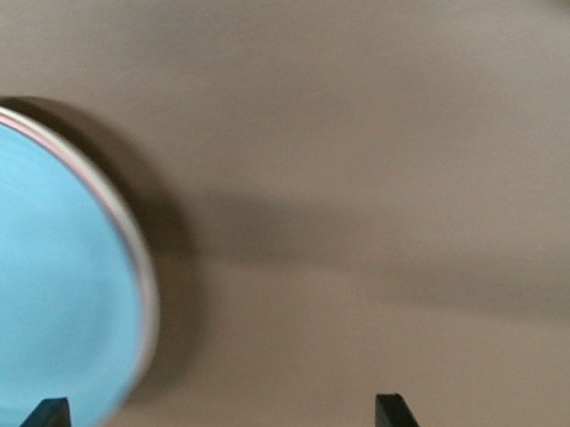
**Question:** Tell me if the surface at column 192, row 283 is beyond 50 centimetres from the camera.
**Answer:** No

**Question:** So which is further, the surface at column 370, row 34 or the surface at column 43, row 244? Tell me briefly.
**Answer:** That's the surface at column 43, row 244.

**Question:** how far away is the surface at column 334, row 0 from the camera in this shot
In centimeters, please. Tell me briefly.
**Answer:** Looks like 22.2 centimetres.

